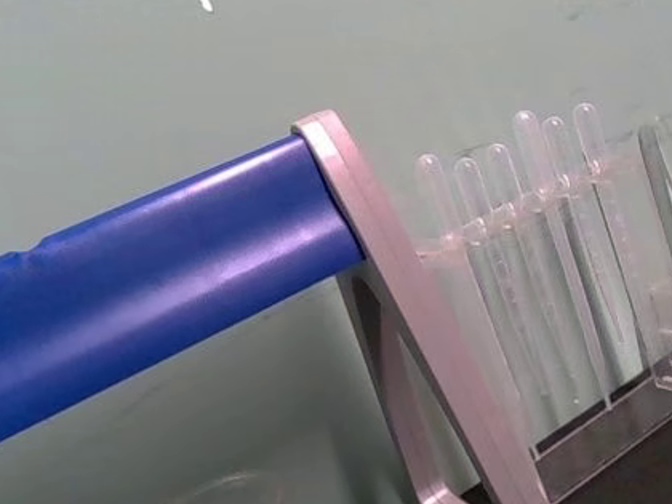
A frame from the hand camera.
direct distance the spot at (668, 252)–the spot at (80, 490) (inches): 20.2
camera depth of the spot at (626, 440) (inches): 18.6
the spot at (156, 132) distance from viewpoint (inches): 17.7
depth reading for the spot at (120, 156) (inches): 17.4
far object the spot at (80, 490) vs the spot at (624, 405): spot at (624, 405)
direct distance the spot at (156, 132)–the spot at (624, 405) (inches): 16.8
